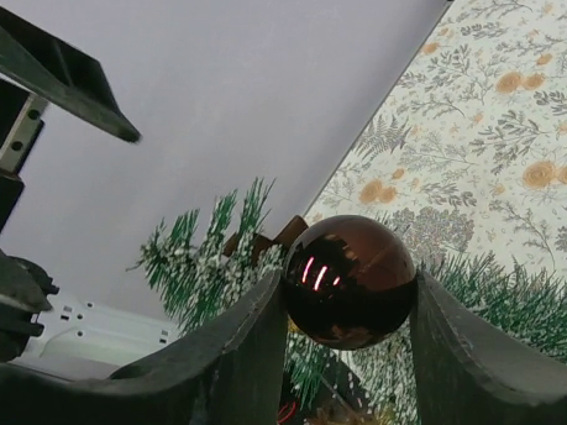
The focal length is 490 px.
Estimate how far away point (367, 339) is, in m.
0.126
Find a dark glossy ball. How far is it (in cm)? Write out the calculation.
Position in the image: (347, 279)
Opposite edges: (349, 215), (349, 350)
Size in the image = 350 - 215 = 135 px
Physical size ≈ 3.6 cm
Depth = focal length · physical size / size in the image = 490 · 3.6 / 135 = 13.1 cm
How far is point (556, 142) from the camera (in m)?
0.596
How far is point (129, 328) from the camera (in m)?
0.542
